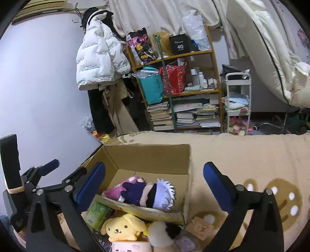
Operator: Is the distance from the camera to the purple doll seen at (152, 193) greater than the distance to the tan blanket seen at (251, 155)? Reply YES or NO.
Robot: NO
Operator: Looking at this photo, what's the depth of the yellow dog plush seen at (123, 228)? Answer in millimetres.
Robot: 172 millimetres
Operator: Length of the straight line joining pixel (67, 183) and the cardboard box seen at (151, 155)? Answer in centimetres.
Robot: 20.3 centimetres
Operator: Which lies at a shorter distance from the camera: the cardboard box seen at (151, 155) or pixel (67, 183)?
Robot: pixel (67, 183)
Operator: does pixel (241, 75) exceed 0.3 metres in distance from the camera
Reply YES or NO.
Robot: YES
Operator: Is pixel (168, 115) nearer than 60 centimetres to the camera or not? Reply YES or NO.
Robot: NO
